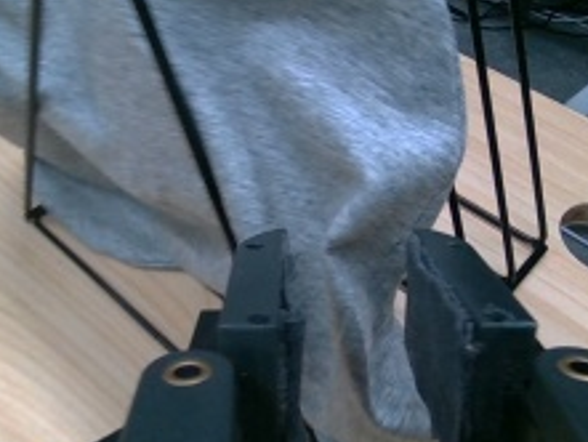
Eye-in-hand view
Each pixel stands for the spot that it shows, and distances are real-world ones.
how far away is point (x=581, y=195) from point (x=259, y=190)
Approximately 23.2 centimeters.
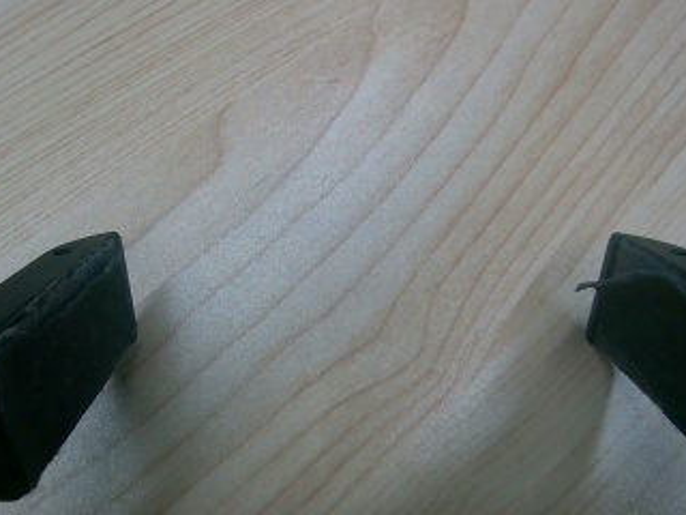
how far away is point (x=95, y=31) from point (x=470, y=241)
Approximately 11.6 centimeters.
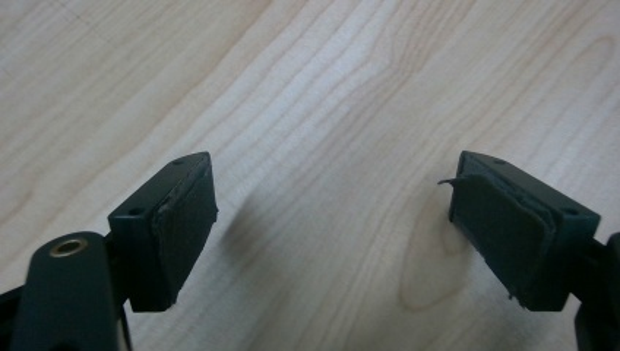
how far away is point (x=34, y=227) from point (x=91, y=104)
Approximately 5.3 centimeters.
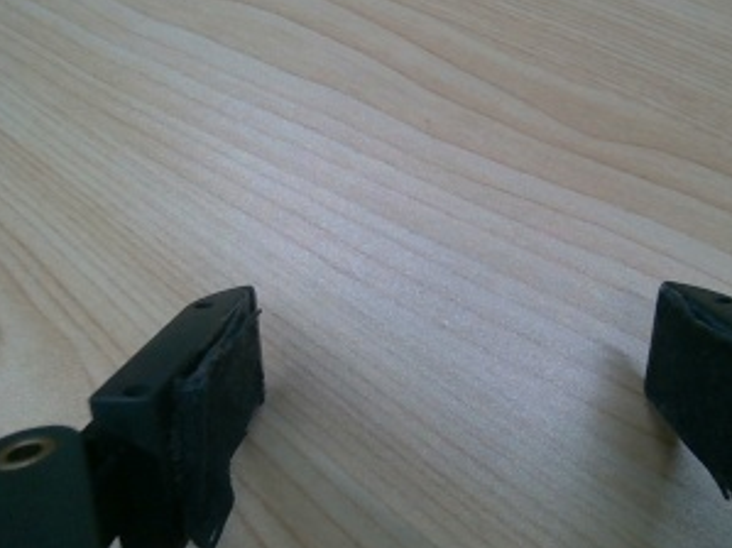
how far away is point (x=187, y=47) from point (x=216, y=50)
Approximately 0.9 centimeters.
